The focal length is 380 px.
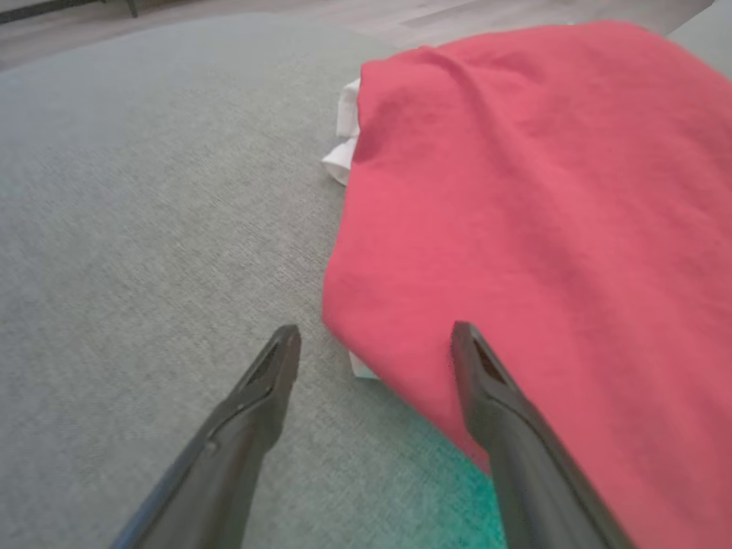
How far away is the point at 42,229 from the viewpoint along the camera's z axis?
0.543ft

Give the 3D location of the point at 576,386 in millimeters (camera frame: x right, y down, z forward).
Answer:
(56, 30, 96)

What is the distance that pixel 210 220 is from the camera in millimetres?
165

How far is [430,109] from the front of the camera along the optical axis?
0.492ft

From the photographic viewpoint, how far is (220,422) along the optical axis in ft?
0.23

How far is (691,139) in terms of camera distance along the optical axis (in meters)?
0.14

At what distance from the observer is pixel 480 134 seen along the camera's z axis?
0.468 feet

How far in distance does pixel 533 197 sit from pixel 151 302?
138 mm

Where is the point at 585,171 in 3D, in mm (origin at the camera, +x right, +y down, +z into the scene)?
(79, -37, 136)

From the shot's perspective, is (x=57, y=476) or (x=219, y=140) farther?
(x=219, y=140)

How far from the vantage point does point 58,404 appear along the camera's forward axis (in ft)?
0.37

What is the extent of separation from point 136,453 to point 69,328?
58mm

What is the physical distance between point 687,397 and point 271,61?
1.065 feet

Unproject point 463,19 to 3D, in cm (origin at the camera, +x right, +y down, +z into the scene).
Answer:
(41.4, -107.6, 164.9)

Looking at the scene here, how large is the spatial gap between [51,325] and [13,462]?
0.05m

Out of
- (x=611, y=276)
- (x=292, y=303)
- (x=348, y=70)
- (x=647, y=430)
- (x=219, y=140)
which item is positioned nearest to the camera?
(x=647, y=430)

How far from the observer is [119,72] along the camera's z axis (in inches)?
11.23

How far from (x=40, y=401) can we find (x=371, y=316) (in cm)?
10.9

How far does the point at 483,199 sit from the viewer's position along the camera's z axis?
0.13m

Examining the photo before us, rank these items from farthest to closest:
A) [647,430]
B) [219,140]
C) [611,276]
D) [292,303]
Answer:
[219,140]
[292,303]
[611,276]
[647,430]

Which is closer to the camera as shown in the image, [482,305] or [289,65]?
[482,305]

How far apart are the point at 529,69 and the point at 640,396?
135 mm
